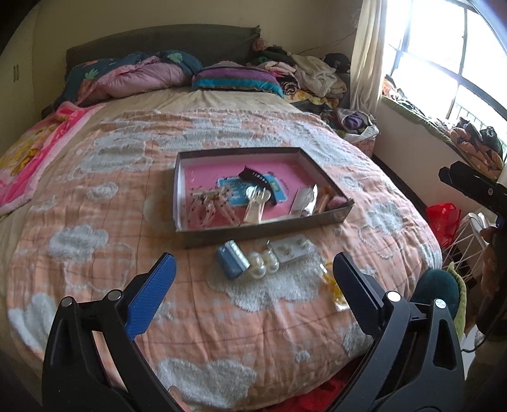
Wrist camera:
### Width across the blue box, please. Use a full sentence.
The true width of the blue box is 3.2 centimeters.

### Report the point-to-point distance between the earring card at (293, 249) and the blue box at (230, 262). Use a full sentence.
The estimated distance from the blue box to the earring card is 10.5 centimeters.

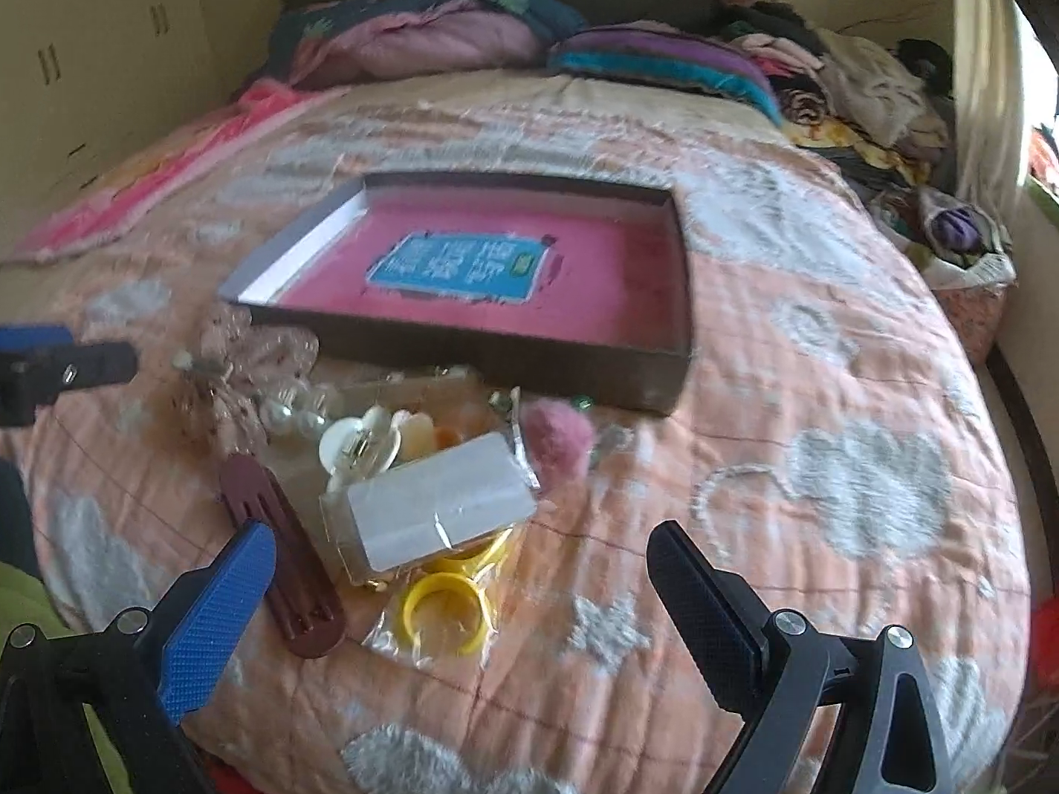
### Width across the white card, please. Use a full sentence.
The true width of the white card is 3.9 centimeters.

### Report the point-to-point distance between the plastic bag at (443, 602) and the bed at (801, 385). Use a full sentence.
The estimated distance from the bed to the plastic bag is 24.3 centimeters.

